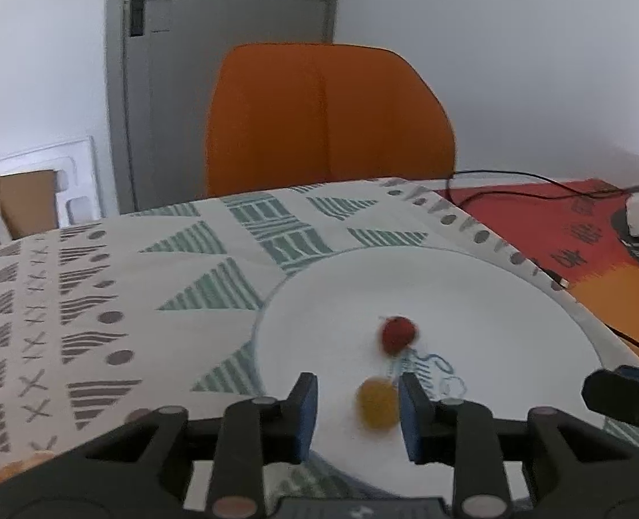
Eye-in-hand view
In this image, the depth of the spot at pixel (190, 174) is roughly 1.62 meters.
Relative to the camera, the spot at pixel (567, 387) sits at a depth of 0.21 meters.
Between the spot at pixel (270, 22) and the spot at pixel (322, 413), the one lying at greater depth is the spot at pixel (270, 22).
The spot at pixel (322, 413) and the spot at pixel (127, 138) are 1.52 meters apart.
In the depth comparison of the spot at pixel (239, 5) and the spot at pixel (313, 326), the closer one is the spot at pixel (313, 326).
The distance from the camera to the spot at pixel (127, 138) comes out to 1.44 meters.
The distance separating the spot at pixel (239, 5) and the spot at pixel (313, 326) is roughly 1.51 meters.
